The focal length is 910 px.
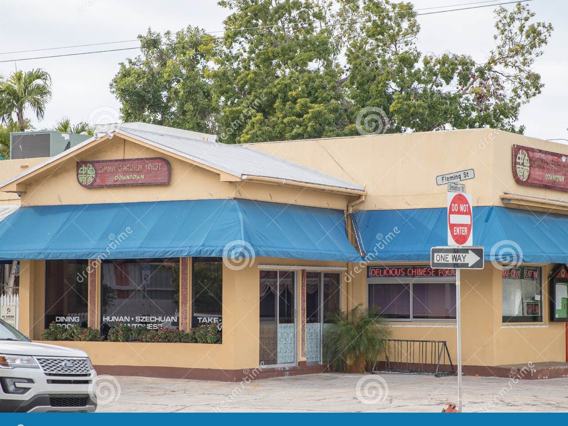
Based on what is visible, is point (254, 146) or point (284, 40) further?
point (284, 40)

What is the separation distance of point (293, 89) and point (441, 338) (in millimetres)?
17897

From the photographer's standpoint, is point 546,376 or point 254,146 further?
point 254,146

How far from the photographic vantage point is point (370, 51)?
39321 mm

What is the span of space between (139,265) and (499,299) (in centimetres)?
838

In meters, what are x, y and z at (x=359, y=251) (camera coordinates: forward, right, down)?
(22.17, 1.84, 0.95)

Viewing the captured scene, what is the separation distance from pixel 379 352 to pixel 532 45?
22.1m

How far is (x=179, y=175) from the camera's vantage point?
2010 cm

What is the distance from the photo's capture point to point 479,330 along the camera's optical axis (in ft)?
69.0

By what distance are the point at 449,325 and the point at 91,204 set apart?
8876 mm

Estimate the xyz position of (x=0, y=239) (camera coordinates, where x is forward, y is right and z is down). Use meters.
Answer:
(21.36, -6.60, 0.62)

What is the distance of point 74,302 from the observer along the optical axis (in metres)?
21.7

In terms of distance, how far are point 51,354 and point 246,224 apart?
710 cm

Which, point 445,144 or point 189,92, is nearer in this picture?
point 445,144

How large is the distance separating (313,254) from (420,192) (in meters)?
3.80

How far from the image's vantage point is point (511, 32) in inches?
1550

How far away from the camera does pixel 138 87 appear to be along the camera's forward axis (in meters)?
41.8

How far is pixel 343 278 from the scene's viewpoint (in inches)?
899

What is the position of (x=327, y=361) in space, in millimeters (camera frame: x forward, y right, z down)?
(21755, 1046, 3539)

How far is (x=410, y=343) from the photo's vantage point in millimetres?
21905

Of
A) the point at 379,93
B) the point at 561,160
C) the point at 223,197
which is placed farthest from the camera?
the point at 379,93

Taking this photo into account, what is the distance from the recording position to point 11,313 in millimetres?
22896

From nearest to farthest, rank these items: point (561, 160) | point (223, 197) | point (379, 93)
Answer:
point (223, 197) < point (561, 160) < point (379, 93)
